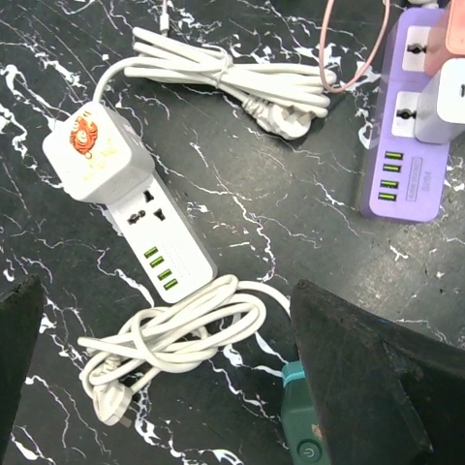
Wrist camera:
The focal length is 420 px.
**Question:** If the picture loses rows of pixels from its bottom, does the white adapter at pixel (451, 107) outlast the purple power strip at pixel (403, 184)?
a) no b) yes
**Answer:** b

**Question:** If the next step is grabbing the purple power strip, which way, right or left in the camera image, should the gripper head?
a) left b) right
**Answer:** b

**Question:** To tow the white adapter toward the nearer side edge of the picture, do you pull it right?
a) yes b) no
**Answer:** a

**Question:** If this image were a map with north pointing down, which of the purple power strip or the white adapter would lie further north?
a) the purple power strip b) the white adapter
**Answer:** a

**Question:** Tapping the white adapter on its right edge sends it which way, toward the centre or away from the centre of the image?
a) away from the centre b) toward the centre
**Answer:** b

